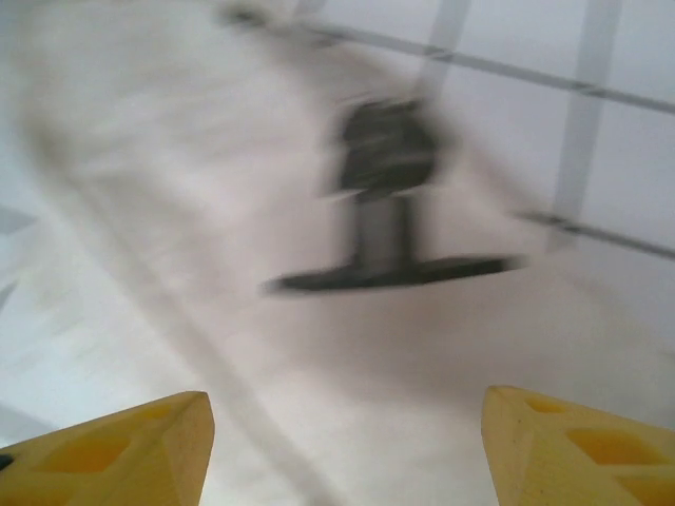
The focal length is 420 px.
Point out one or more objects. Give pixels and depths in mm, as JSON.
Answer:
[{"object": "cloth", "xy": [158, 211], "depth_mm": 250}]

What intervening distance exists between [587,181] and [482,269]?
112 mm

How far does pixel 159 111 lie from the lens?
0.896ft

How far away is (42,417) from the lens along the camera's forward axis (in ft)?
0.70

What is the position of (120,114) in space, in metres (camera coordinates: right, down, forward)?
(-0.143, -0.095, 0.273)

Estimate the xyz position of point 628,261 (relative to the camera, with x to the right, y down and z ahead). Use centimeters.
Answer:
(16.2, 0.3, 23.0)

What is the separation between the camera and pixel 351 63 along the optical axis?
10.99 inches

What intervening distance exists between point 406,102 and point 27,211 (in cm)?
24.6

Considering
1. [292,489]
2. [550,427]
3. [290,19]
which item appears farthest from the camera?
[290,19]

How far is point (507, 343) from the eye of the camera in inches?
8.62

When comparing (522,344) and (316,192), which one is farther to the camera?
(316,192)

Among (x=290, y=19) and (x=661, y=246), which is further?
(x=290, y=19)

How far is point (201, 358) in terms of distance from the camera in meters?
0.22

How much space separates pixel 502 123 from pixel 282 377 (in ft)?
0.67

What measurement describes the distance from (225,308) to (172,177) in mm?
92

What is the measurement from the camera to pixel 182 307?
231 millimetres

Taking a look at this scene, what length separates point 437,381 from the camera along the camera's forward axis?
21.4 centimetres

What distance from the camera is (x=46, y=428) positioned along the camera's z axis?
21.2 cm
